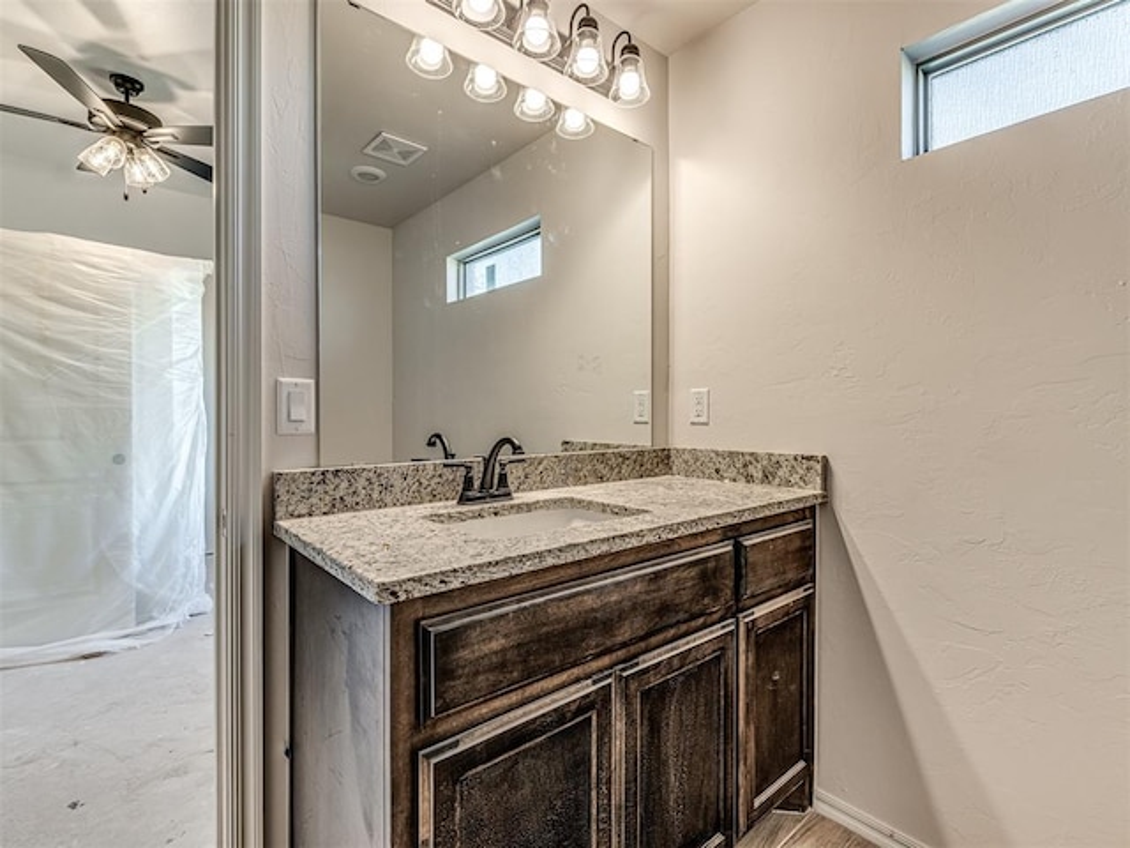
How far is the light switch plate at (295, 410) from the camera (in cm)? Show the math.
Edge pixels: (295, 378), (295, 436)
Real size ≈ 12.6 cm
Apparent size = 436 - 378 = 58 px
Focal length ≈ 540 px
Distance = focal length · real size / apparent size = 540 · 12.6 / 58 = 117.3 cm
